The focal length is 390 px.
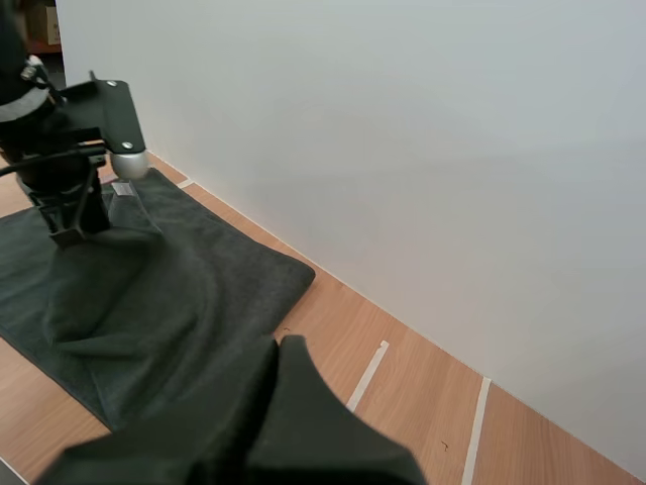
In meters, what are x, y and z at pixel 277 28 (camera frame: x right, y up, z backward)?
(-0.066, 0.284, -0.507)

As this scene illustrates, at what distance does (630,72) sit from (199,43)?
0.54m

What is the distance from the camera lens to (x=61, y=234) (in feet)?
1.05

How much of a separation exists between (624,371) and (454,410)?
0.724 feet

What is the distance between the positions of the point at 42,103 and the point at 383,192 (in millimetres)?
389

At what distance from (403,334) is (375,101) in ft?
1.16

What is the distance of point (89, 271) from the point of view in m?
0.48

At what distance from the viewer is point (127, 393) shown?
40.9cm

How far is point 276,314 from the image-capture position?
1.836 feet

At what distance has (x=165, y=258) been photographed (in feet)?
1.84

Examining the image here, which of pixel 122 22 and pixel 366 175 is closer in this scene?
pixel 366 175

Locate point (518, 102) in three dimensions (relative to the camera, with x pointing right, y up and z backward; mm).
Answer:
(205, 155, -418)

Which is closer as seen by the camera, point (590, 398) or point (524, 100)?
point (524, 100)

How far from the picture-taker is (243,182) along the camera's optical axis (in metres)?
0.66

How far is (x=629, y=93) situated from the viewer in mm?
371

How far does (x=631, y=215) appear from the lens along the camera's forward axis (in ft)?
1.37

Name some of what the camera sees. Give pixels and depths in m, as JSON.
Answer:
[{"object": "towel", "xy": [183, 293], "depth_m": 0.526}]
